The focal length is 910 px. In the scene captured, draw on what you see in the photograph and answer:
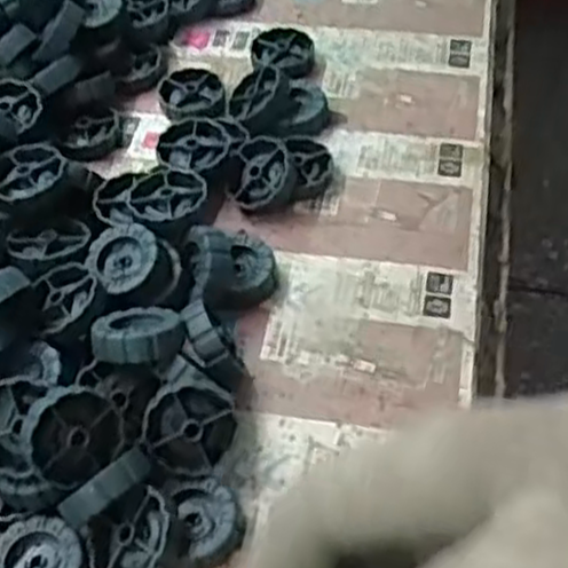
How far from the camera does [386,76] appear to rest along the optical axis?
553 mm

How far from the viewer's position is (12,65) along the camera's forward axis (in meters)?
0.52

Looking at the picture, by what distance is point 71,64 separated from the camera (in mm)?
506

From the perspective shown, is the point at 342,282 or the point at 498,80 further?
the point at 498,80

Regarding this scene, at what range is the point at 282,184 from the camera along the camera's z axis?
0.47 metres

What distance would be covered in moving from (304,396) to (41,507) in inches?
4.91

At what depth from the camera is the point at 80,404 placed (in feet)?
1.19

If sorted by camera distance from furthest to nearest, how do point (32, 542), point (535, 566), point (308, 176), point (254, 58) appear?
point (254, 58), point (308, 176), point (32, 542), point (535, 566)

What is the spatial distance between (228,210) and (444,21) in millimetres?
203

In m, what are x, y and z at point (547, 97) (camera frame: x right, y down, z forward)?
(0.393, -0.278, 1.353)

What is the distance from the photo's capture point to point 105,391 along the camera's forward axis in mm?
395

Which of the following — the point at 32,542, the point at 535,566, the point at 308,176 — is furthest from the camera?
the point at 308,176

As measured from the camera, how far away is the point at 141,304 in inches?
16.63

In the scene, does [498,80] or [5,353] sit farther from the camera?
[498,80]

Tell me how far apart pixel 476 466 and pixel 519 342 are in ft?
3.21

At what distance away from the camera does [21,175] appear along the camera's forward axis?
0.45m

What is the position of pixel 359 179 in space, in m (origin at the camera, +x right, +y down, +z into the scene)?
(0.041, -0.058, 0.503)

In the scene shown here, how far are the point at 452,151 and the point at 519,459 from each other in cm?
27.4

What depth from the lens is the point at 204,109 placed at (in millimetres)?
529

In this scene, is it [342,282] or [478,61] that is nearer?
[342,282]

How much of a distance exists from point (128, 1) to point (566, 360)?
32.47 inches

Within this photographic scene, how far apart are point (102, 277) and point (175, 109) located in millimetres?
142

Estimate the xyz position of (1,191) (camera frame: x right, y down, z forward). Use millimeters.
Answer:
(-137, -45, 442)
